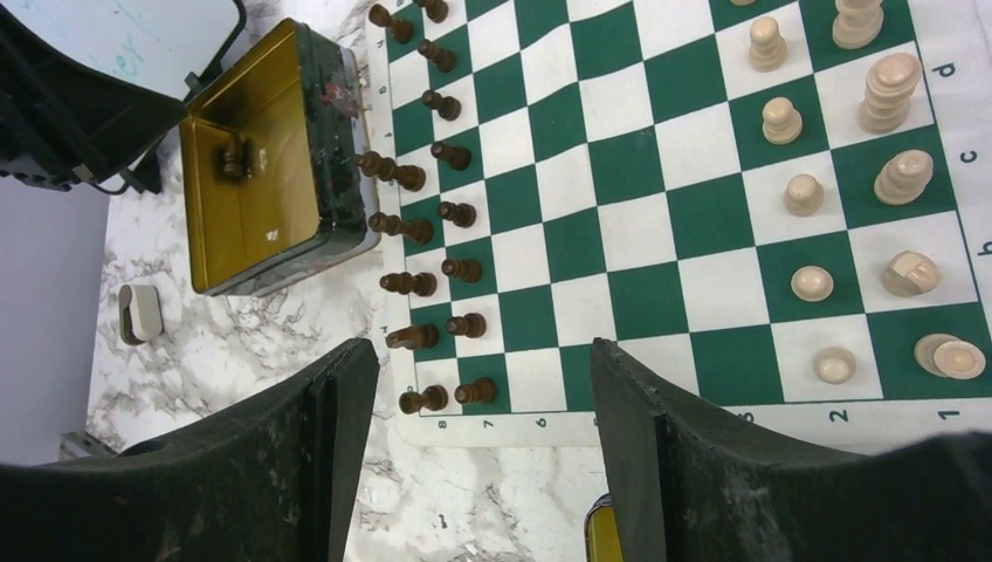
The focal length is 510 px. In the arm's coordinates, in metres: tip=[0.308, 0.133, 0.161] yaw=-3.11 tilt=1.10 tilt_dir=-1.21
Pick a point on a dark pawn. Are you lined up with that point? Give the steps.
Dark pawn: pixel (442, 57)
Spot straight below the gripper: (638, 347)
Gap right in the picture ≈ -0.119 m
Gap up in the picture ≈ 0.195 m
Picture right, in the arm's axes = (cos(yaw), sin(yaw)) = (cos(-3.11), sin(-3.11)) = (-1.000, -0.032)
Picture up, in the arm's axes = (-sin(yaw), cos(yaw)) = (0.032, -1.000)
Move = gap right × picture right + gap up × picture up = -0.119 × (-1.000, -0.032) + 0.195 × (0.032, -1.000) = (0.125, -0.191) m
Target = tip + move = (0.308, 0.133) + (0.125, -0.191) = (0.433, -0.058) m
Distance to move = √(0.125² + (-0.191)²) = 0.228 m
Lined up (within 0.02 m)? 0.228 ≥ 0.02, so no
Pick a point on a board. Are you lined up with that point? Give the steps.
Board: pixel (635, 239)
Spot straight below the gripper: (638, 347)
Gap right in the picture ≈ 0.002 m
Gap up in the picture ≈ 0.058 m
Picture right, in the arm's axes = (cos(yaw), sin(yaw)) = (cos(-3.11), sin(-3.11)) = (-1.000, -0.032)
Picture up, in the arm's axes = (-sin(yaw), cos(yaw)) = (0.032, -1.000)
Move = gap right × picture right + gap up × picture up = 0.002 × (-1.000, -0.032) + 0.058 × (0.032, -1.000) = (0.000, -0.058) m
Target = tip + move = (0.308, 0.133) + (0.000, -0.058) = (0.308, 0.075) m
Distance to move = √(0.000² + (-0.058)²) = 0.058 m
Lined up (within 0.02 m)? 0.058 ≥ 0.02, so no
